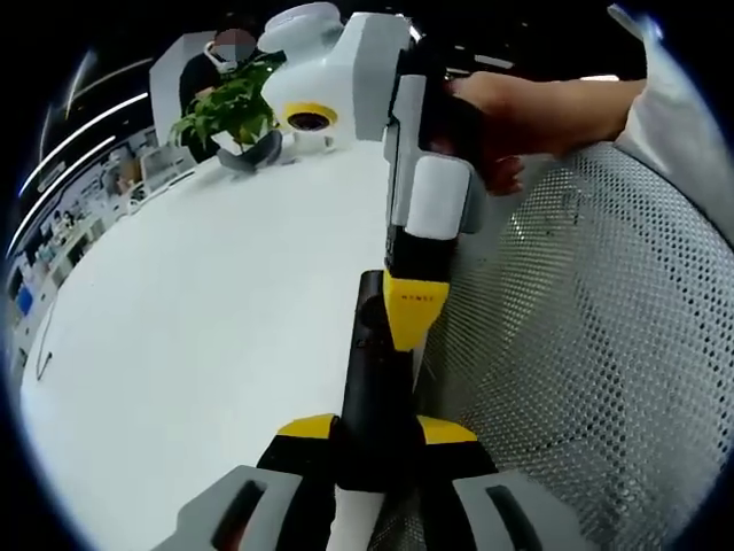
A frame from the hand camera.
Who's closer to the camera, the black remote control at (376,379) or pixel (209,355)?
The black remote control at (376,379).
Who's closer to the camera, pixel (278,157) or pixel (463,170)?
Pixel (463,170).
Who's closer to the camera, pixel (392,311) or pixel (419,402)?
Pixel (392,311).
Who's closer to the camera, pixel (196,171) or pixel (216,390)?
Pixel (216,390).
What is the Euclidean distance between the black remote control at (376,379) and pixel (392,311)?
3.4 cm.
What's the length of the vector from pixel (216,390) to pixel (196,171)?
92.7 cm.
